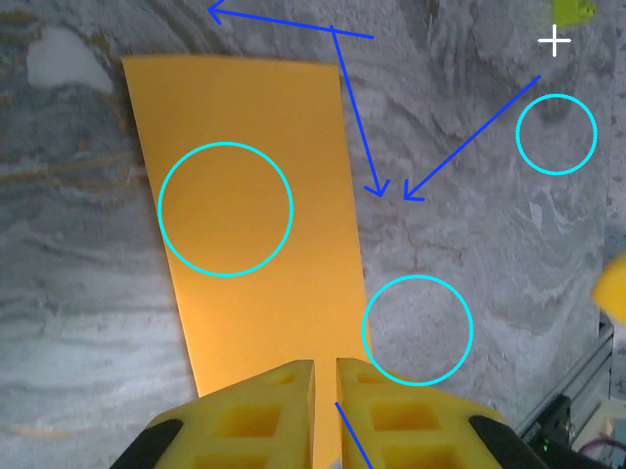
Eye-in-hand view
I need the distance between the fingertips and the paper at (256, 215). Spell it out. Eighty-two millimetres.
